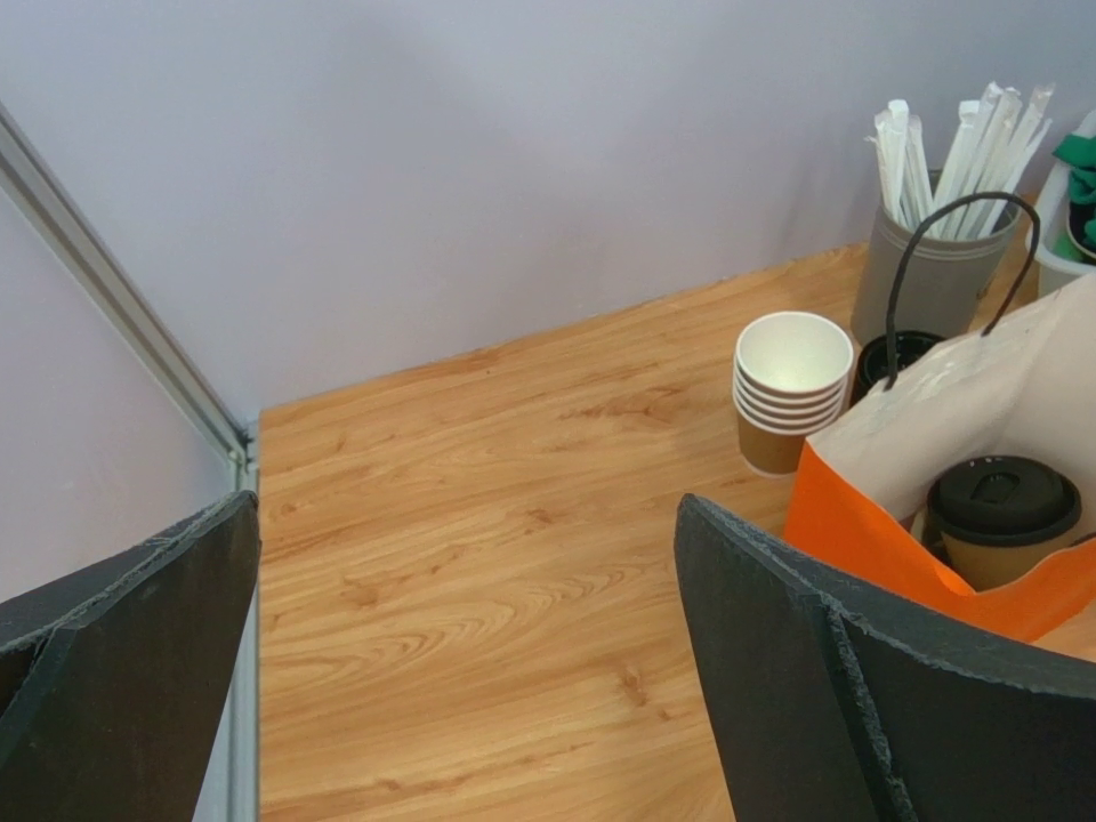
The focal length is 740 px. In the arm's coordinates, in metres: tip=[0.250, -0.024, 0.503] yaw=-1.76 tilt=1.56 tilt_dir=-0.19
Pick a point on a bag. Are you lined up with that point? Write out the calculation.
Bag: pixel (912, 556)
Where the gripper would land if it went straight down: below the picture
Offset right in the picture ≈ 0.171 m
Offset up in the picture ≈ 0.100 m
Picture right, in the arm's axes = (cos(yaw), sin(yaw)) = (cos(-1.76), sin(-1.76)) = (-0.188, -0.982)
Picture up, in the arm's axes = (-sin(yaw), cos(yaw)) = (0.982, -0.188)
Move = offset right × picture right + offset up × picture up = 0.171 × (-0.188, -0.982) + 0.100 × (0.982, -0.188) = (0.066, -0.187) m
New position = tip + move = (0.250, -0.024) + (0.066, -0.187) = (0.316, -0.211) m
Distance to move = √(0.066² + (-0.187)²) = 0.198 m
Lined up (within 0.02 m)? 0.198 ≥ 0.02, so no
